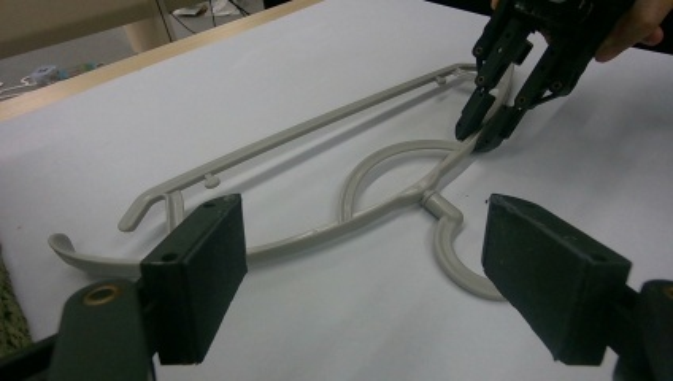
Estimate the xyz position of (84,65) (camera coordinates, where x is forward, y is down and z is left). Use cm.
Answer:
(169.5, -62.0, 125.0)

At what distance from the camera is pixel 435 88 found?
1.145ft

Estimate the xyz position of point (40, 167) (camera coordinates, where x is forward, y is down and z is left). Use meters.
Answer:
(0.276, -0.019, 0.239)

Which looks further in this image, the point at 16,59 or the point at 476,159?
the point at 16,59

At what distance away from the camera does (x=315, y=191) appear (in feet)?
0.823

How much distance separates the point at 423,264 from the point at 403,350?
2.08 inches

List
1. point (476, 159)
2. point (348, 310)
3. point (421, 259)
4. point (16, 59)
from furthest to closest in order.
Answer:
point (16, 59) > point (476, 159) > point (421, 259) > point (348, 310)

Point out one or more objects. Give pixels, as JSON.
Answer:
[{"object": "hanger", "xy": [349, 197]}]

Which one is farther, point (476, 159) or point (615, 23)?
point (476, 159)

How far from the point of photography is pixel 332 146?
11.28 inches

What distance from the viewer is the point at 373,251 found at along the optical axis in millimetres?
214

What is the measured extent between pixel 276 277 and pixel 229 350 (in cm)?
4.6

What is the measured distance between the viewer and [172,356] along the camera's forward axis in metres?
0.070

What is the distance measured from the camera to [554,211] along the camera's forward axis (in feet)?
0.766

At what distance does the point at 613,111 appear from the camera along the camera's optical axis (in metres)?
0.313

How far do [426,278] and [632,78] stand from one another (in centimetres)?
33.7

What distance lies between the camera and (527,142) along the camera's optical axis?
0.940ft

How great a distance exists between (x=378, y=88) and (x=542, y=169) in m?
0.169
